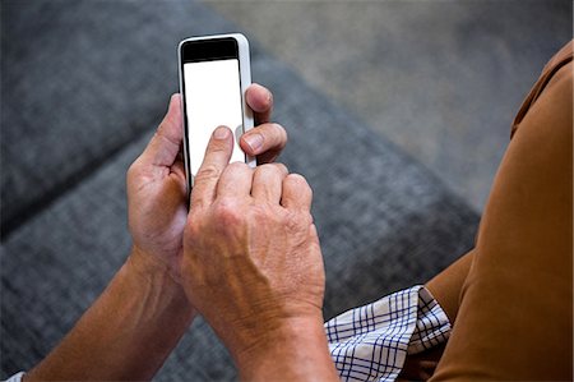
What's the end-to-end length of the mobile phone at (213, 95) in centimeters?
I'd put the mobile phone at (213, 95) at 12cm.
